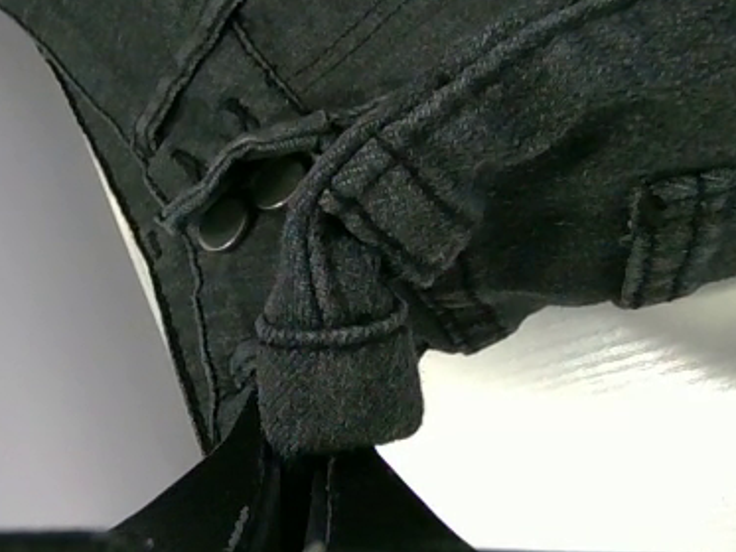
The point at (4, 206) sits deeper in the scene than the waistband seen at (336, 367), by 0.190 m.
The point at (735, 485) lies at a distance from the waistband seen at (336, 367) of about 0.141 m.
Looking through the camera, the point at (735, 485) is about 0.199 m away.
The depth at the point at (4, 235) is 0.295 m.
The depth of the point at (703, 316) is 0.194 m.
